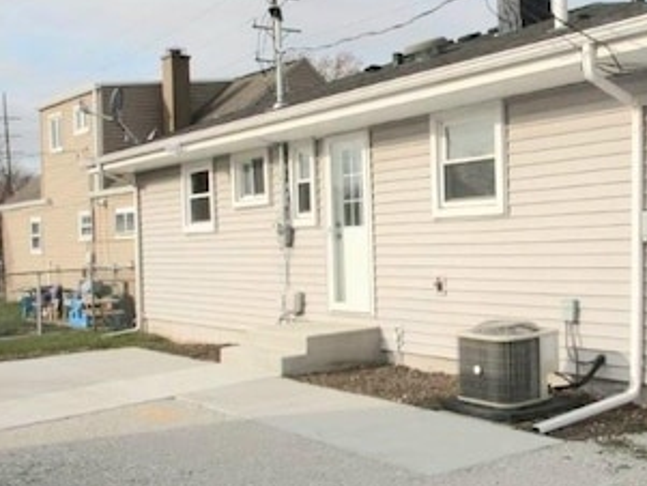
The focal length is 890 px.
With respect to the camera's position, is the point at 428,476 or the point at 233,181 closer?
the point at 428,476

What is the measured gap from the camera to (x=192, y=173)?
46.4 feet

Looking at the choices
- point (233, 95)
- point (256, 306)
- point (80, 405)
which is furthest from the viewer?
point (233, 95)

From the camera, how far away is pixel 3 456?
690 cm

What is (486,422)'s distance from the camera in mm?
6942

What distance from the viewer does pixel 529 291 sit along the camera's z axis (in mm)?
8108

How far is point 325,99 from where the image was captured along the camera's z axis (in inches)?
391

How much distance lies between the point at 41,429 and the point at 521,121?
4993 millimetres

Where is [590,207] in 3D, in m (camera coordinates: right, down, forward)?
(2.31, -0.32, 7.50)

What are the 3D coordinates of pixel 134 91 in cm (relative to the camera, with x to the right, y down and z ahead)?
(-505, -412, 2548)

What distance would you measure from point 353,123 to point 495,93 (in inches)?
94.4

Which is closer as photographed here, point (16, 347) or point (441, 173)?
point (441, 173)

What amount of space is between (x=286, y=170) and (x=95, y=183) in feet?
51.5

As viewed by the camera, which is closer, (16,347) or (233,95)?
(16,347)

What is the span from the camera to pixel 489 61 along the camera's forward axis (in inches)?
300

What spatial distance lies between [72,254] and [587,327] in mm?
24170

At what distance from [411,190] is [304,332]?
201cm

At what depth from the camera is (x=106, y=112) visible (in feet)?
83.1

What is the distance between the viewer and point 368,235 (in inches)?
408

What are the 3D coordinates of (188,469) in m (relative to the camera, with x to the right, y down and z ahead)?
(-0.90, 1.54, 6.19)

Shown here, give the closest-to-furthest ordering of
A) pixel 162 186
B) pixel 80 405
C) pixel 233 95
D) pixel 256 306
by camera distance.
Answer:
pixel 80 405 → pixel 256 306 → pixel 162 186 → pixel 233 95

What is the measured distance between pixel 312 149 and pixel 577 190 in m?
4.38

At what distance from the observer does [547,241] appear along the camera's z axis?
7.92m
